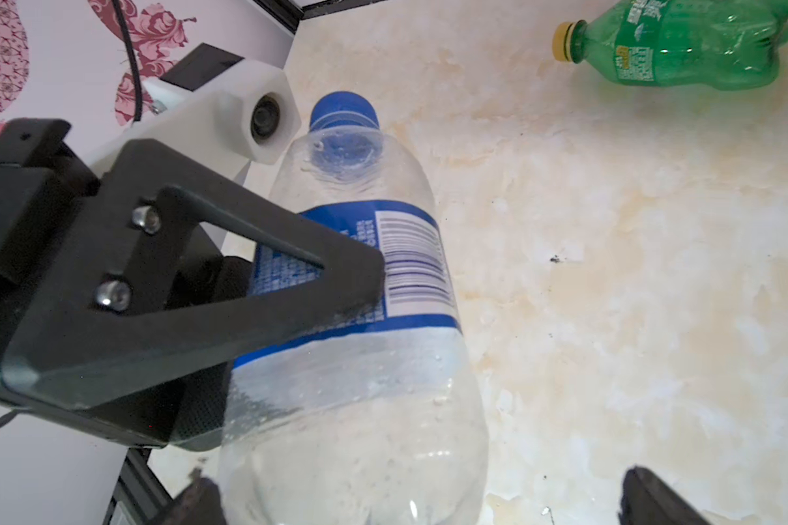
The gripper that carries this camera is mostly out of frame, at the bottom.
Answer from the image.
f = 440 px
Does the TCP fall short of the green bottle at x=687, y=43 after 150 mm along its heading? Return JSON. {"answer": true}
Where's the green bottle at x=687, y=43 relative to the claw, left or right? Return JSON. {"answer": "right"}
